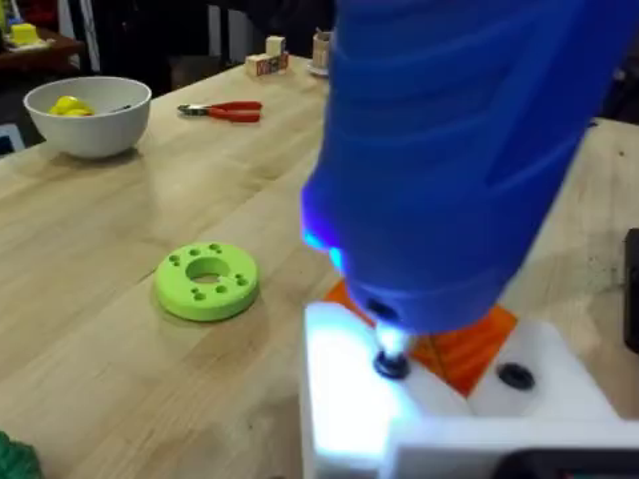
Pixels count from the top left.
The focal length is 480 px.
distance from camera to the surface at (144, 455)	293 millimetres
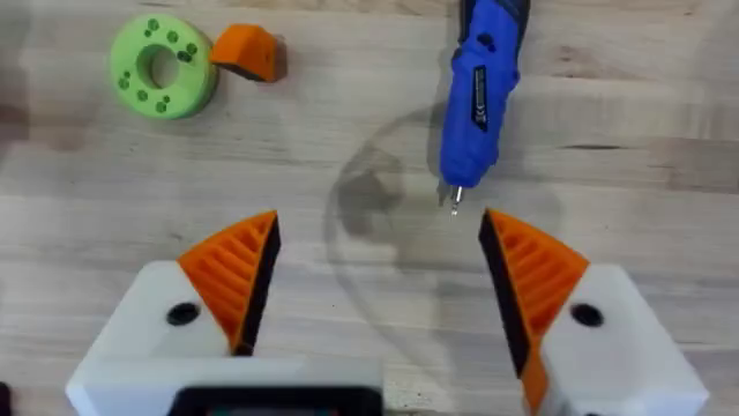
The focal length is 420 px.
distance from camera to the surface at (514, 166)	376 millimetres
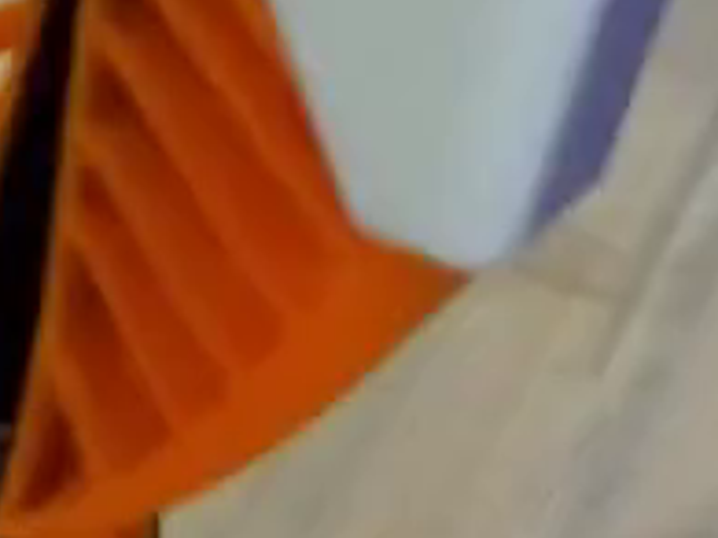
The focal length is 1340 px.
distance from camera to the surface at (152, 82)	130 millimetres
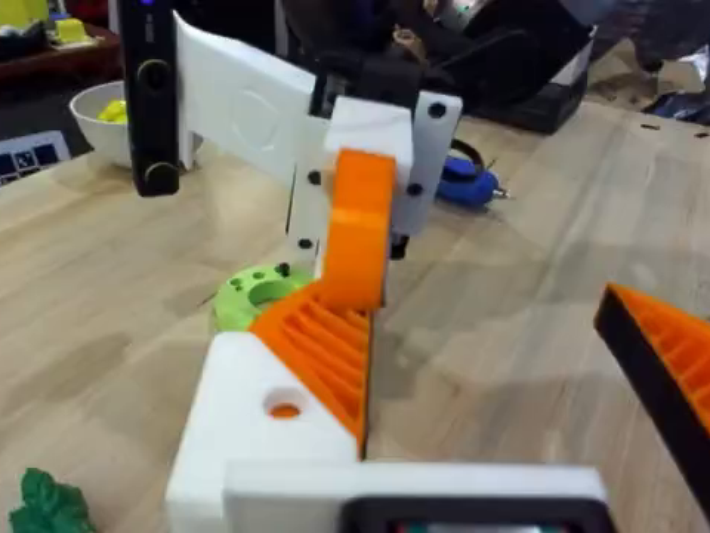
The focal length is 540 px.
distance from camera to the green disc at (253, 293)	428 millimetres
